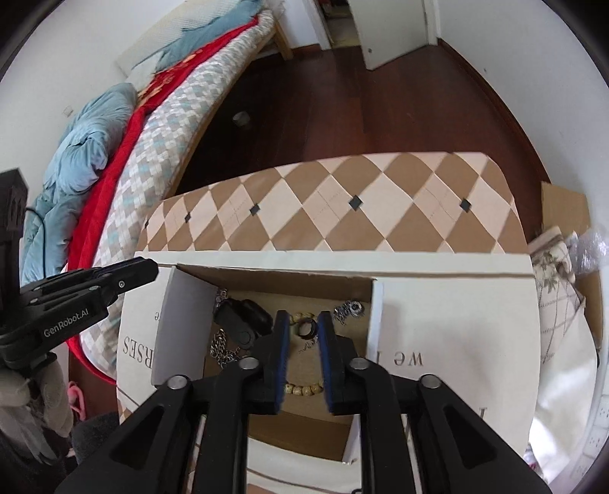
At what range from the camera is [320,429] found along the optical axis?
15.3cm

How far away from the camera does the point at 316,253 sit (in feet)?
0.760

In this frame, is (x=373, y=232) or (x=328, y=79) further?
(x=328, y=79)

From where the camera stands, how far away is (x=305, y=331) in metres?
0.207

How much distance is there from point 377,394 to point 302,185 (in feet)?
0.795

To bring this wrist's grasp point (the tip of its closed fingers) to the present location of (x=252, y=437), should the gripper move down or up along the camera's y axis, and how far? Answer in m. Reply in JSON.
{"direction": "down", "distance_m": 0.085}

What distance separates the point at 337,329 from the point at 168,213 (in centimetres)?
31.8

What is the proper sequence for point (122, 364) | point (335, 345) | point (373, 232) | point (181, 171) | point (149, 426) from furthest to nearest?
1. point (181, 171)
2. point (122, 364)
3. point (373, 232)
4. point (335, 345)
5. point (149, 426)

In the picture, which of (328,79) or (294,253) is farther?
(328,79)

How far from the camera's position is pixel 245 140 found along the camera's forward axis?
107.5cm

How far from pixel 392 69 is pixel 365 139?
71.7cm

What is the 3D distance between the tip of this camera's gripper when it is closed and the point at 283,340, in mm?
35

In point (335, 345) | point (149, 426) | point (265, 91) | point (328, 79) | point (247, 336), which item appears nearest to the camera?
point (149, 426)

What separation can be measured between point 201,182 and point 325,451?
47.03 inches

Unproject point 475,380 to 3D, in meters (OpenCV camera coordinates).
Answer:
(0.150, 0.107, 0.142)

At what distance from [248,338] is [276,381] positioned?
9.8 centimetres

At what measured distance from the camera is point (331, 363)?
0.081 m

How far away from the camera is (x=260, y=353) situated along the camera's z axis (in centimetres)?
8.6

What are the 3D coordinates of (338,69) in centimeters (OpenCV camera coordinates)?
(22.3, -119.5, 111.2)

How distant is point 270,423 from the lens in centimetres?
15.3

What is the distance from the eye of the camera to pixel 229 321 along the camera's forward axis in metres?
0.180

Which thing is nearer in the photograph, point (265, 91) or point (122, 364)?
point (122, 364)

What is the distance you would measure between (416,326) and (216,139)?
54.79 inches

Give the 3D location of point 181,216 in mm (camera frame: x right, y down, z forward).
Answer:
(-188, -64, 324)

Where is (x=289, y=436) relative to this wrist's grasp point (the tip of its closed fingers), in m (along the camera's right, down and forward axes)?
(-0.011, 0.091, 0.003)

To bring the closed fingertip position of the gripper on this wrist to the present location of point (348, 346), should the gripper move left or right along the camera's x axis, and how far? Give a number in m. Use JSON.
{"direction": "right", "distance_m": 0.018}

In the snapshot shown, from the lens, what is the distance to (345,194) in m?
0.245
